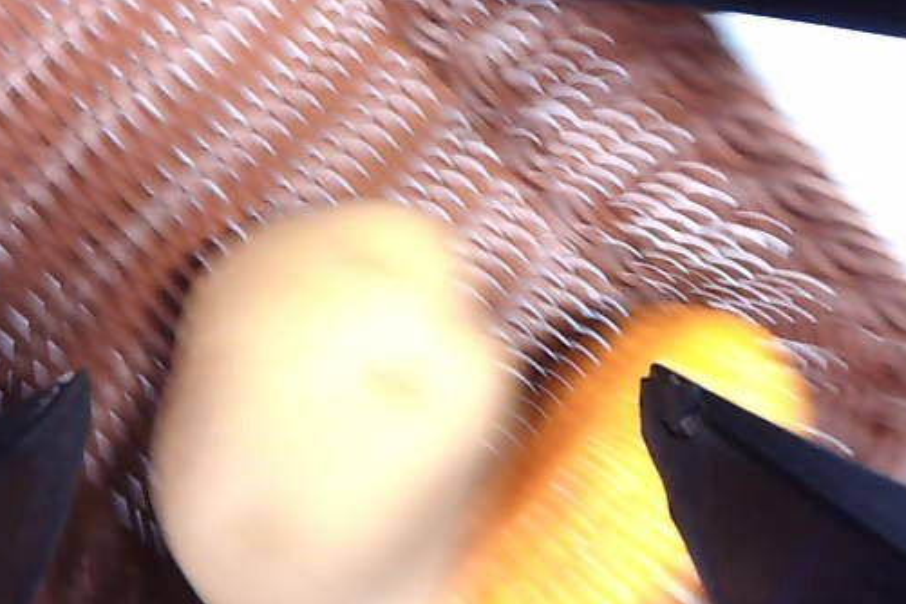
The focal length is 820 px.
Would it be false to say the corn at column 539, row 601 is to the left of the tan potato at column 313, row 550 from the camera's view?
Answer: yes
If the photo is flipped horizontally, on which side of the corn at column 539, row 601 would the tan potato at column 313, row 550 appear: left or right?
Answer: right
